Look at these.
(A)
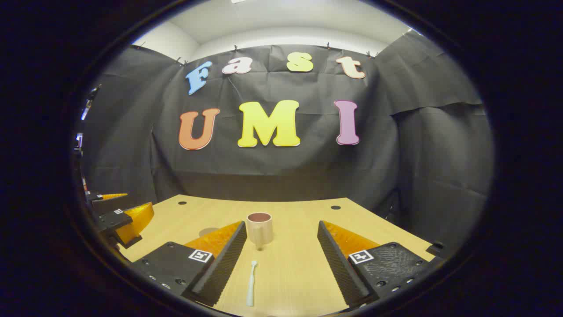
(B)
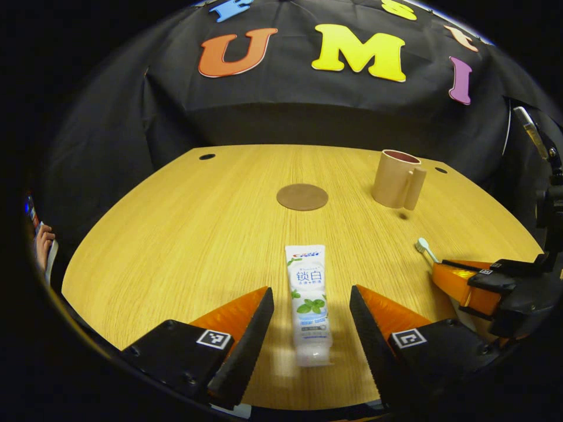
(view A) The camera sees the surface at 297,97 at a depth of 78 cm.
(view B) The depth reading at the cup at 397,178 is 25 cm.
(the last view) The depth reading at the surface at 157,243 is 22 cm.
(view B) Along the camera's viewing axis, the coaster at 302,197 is 32 cm out.
